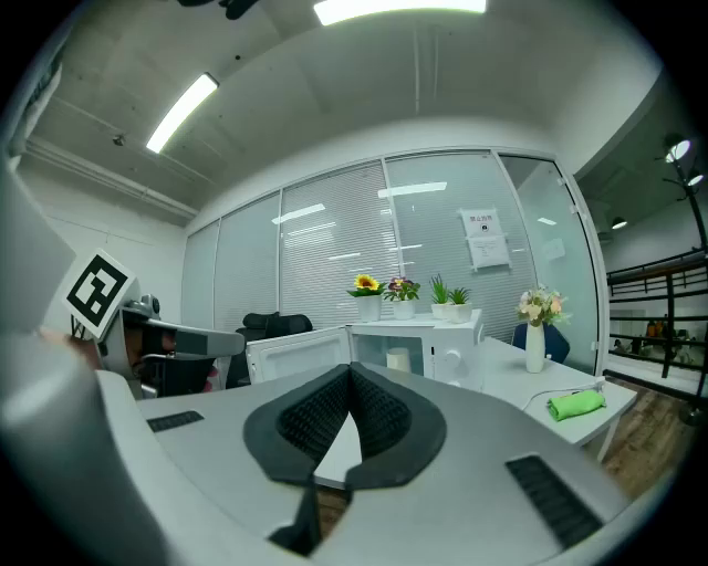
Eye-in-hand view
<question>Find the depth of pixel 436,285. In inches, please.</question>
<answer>18.6</answer>
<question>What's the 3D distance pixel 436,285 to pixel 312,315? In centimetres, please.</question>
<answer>108.1</answer>
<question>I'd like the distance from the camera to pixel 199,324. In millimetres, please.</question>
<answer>1765</answer>
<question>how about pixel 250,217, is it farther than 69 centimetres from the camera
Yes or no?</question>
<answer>yes</answer>
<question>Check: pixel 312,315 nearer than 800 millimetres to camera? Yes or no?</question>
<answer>no</answer>
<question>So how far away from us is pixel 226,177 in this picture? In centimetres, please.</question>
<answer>201.5</answer>
